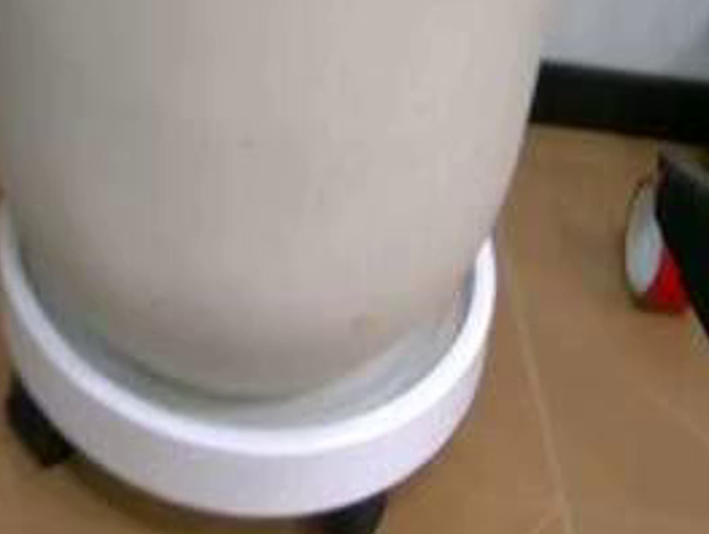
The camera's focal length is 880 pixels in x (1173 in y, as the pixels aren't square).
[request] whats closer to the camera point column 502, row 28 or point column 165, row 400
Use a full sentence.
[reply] Point column 502, row 28 and point column 165, row 400 differ in depth, and the closer of them is point column 502, row 28.
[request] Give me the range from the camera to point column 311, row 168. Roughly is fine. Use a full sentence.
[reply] The estimated depth of point column 311, row 168 from the camera is 47 cm.
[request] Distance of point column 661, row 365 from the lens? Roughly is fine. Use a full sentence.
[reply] Point column 661, row 365 appears at a camera distance of 86 cm.
